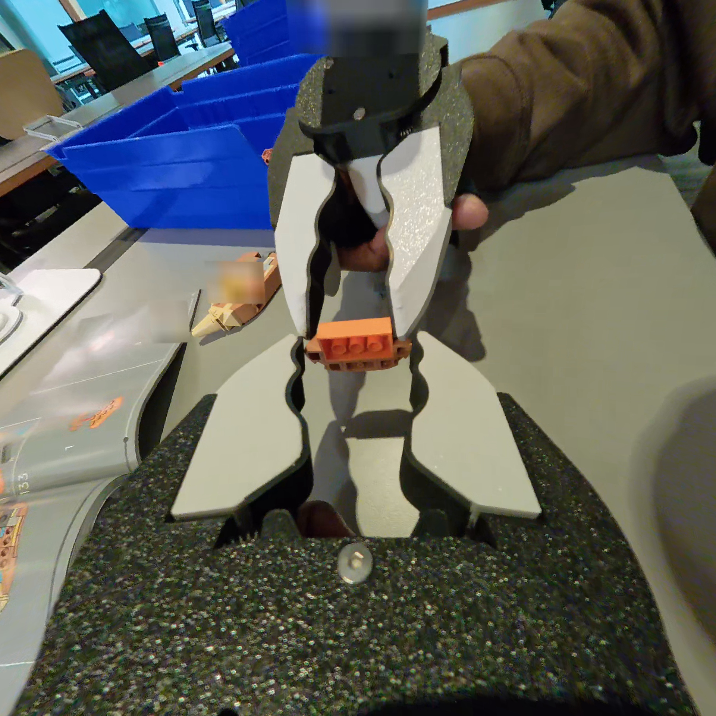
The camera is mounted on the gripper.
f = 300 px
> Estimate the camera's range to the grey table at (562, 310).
About 19.7 centimetres.
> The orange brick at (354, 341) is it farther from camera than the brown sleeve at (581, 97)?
No.
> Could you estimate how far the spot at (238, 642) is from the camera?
About 4.2 centimetres.
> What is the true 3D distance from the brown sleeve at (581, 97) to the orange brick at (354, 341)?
About 26.0 centimetres.
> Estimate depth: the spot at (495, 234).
About 25.5 centimetres.
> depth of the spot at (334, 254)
About 17.4 centimetres.
